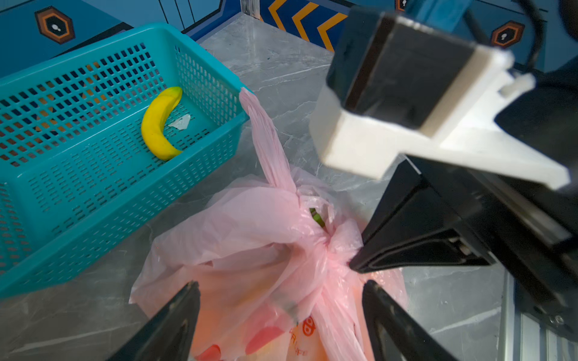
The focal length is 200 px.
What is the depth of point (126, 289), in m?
0.26
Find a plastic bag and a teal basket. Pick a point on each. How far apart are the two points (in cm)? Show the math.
Plastic bag: at (250, 233), depth ≈ 15.9 cm
Teal basket: at (85, 183), depth ≈ 31.2 cm
Gap across the image ≈ 27.9 cm
Depth gap = 31.2 - 15.9 = 15.3 cm
Straight-line distance = √(gap across the image² + depth gap²) = √(27.9² + 15.3²) = 31.8 cm
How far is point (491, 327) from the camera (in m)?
0.26
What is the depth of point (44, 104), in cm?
29.4
